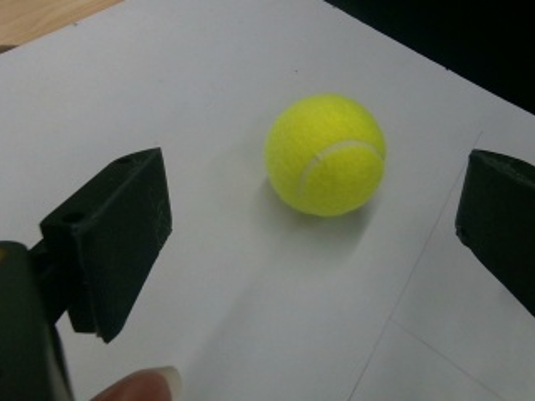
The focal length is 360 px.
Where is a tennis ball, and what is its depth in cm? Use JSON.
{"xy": [323, 147], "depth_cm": 17.2}
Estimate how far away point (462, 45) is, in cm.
73.4
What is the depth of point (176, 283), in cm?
18.1
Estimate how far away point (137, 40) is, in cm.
27.8
